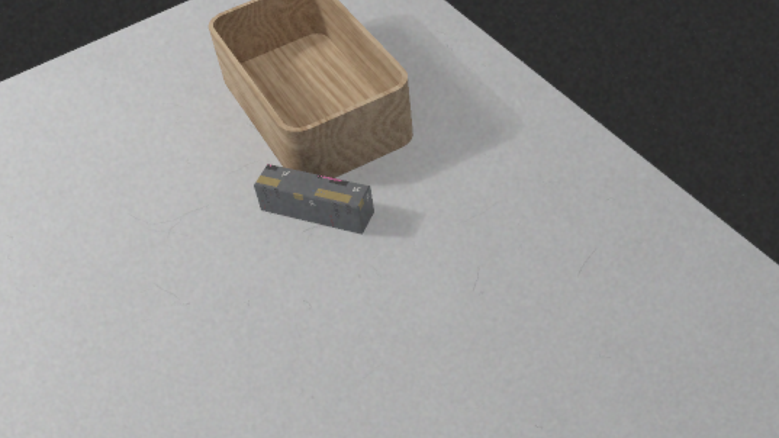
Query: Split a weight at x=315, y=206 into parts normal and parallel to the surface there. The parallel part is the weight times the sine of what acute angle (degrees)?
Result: 89
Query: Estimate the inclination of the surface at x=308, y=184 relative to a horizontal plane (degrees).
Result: 0
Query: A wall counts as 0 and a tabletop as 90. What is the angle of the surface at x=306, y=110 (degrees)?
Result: 90
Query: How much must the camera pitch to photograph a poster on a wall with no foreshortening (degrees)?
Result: 47
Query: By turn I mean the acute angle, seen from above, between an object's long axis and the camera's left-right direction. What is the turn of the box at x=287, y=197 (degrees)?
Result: 21
